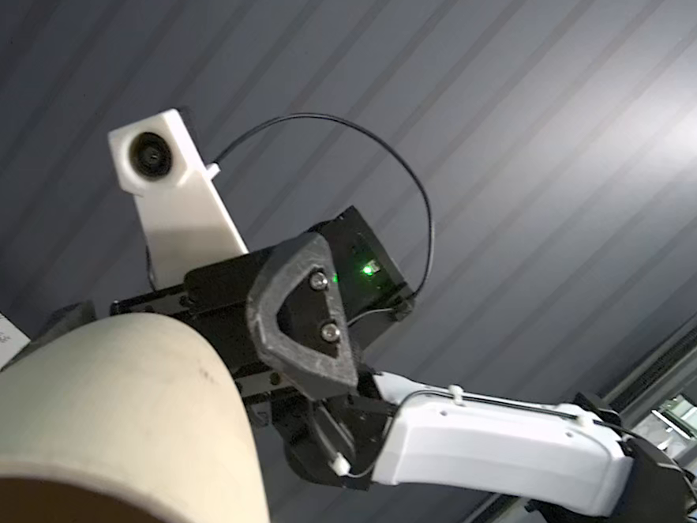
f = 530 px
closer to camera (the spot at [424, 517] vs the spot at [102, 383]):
The spot at [102, 383].
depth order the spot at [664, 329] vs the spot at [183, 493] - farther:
The spot at [664, 329].
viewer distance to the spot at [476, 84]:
65.8 cm.
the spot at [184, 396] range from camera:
9.8 cm.
